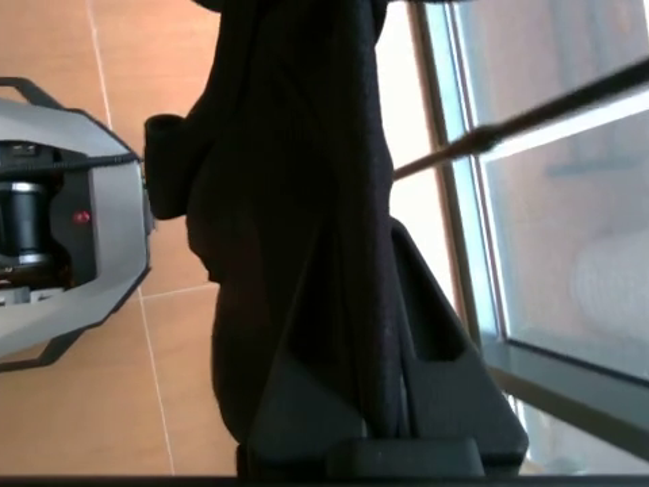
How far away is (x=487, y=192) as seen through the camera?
1366mm

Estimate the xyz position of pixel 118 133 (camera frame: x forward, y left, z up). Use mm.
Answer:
(1118, 528, 282)

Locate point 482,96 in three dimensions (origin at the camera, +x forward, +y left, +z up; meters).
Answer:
(1.327, -0.481, 0.447)

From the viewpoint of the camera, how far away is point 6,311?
2.898 ft

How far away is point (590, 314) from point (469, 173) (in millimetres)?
519

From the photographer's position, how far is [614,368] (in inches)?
40.17

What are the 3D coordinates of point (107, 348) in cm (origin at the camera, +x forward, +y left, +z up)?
(113.1, 56.3, -27.3)

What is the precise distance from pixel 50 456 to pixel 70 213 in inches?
26.62

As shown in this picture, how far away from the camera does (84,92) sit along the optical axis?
43.30 inches

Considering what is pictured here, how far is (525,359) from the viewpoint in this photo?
1.18 m

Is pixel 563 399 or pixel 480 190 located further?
pixel 480 190

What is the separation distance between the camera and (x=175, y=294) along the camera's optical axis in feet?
3.84

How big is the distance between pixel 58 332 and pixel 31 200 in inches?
11.04

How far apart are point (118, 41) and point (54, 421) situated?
3.261 ft

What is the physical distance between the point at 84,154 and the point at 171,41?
45.8 centimetres

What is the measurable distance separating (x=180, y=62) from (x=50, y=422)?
1.00 m

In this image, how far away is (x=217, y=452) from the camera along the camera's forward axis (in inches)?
48.63

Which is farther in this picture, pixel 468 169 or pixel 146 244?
pixel 468 169

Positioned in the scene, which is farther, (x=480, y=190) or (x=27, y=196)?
(x=480, y=190)

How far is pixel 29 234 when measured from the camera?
2.958 feet

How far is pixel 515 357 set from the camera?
1.20 m
